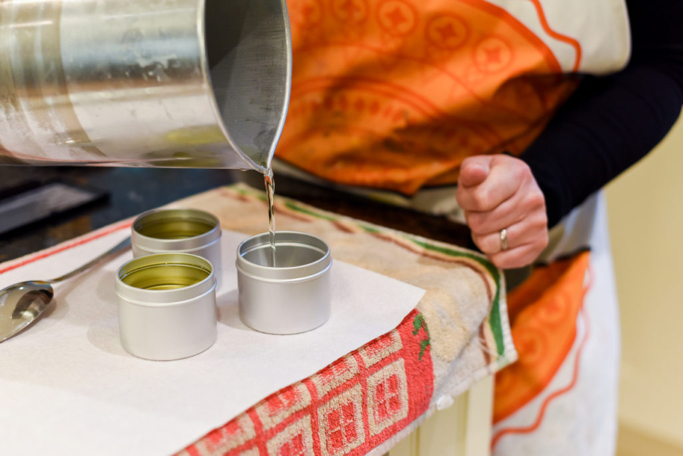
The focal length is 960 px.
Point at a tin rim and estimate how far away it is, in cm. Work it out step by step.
Position in the image: (165, 294)
Opposite edges: (115, 284), (215, 275)
Apparent size = √((215 − 115)² + (284 − 275)²) = 100 px
Real size ≈ 6.3 cm
Distance from the camera = focal length × real size ÷ apparent size = 960 × 6.3 ÷ 100 = 60.5 cm
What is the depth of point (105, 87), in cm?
55.6
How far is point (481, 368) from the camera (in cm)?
74.0
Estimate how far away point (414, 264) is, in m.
0.750
